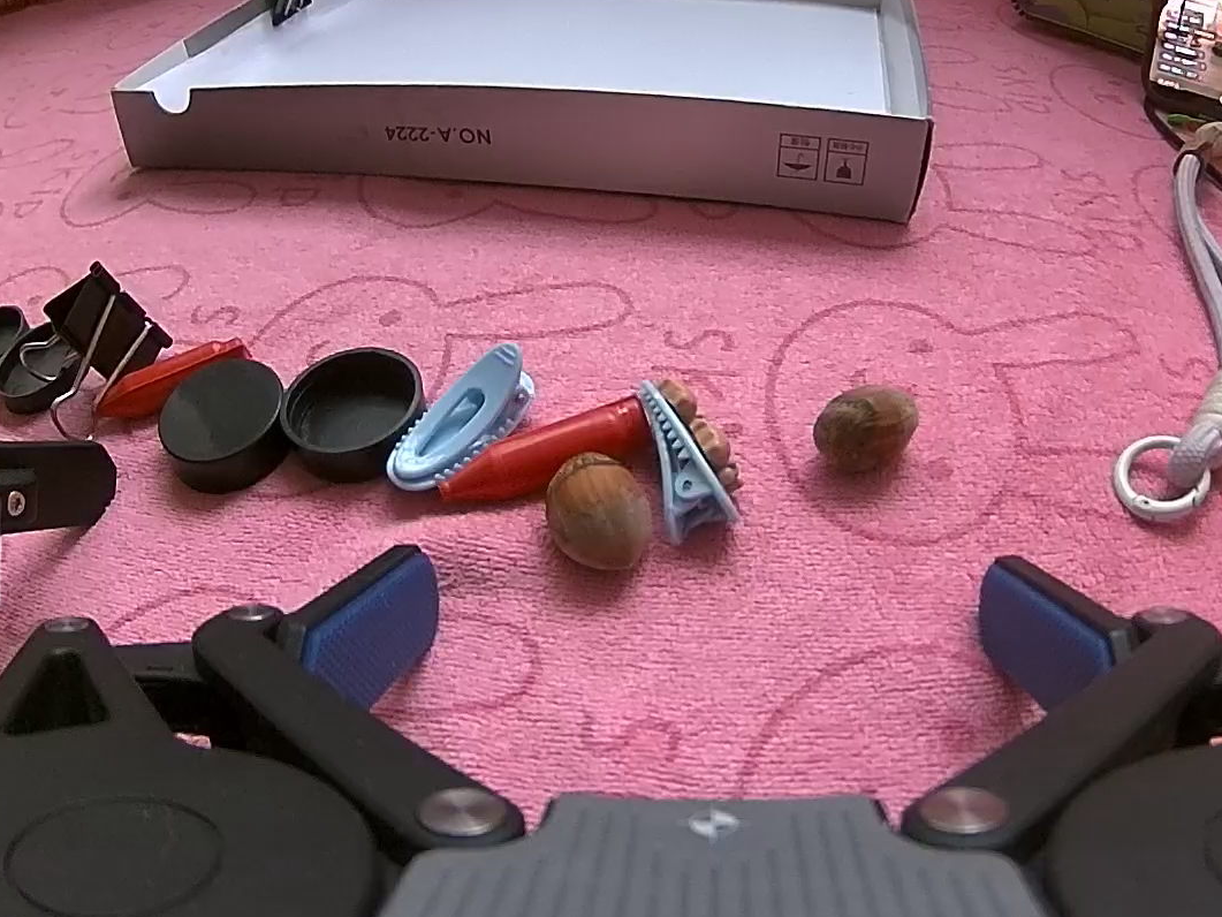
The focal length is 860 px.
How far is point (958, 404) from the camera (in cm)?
20.2
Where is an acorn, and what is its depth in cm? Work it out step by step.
Pixel: (863, 427)
Opposite edges: (815, 445), (917, 411)
Apparent span = sqrt((917 - 815)**2 + (445 - 411)**2) = 108 px
Actual span ~ 2.3 cm
Depth = focal length * actual span / apparent span = 860 * 2.3 / 108 = 18.3 cm
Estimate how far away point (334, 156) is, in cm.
27.0
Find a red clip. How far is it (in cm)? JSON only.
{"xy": [139, 391], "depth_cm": 18.0}
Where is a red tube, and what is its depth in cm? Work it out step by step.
Pixel: (517, 469)
Opposite edges: (439, 492), (647, 422)
Apparent span = sqrt((647 - 439)**2 + (492 - 422)**2) = 219 px
Actual span ~ 4.6 cm
Depth = focal length * actual span / apparent span = 860 * 4.6 / 219 = 18.1 cm
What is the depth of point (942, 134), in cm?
31.6
